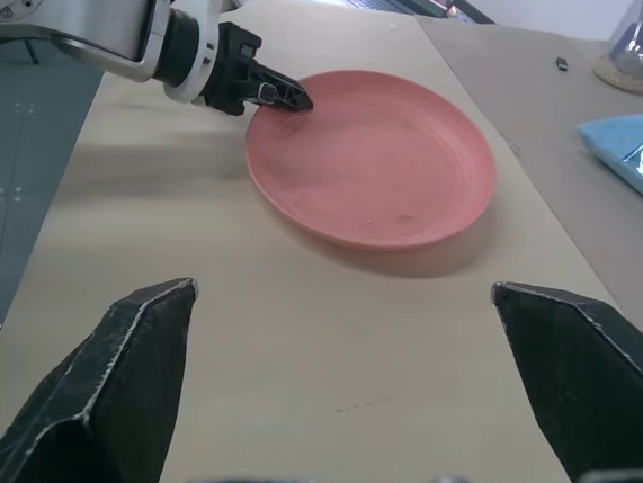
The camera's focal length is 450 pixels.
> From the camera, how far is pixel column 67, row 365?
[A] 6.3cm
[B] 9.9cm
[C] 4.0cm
A
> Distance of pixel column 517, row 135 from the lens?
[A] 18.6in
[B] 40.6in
A
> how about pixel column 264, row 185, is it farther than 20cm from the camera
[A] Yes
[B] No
A
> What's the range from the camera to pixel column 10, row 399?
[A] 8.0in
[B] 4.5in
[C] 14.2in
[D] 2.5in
A
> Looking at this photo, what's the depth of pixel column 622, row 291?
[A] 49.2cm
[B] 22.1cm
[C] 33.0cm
C
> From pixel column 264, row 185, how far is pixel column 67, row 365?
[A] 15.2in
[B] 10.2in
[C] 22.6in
B
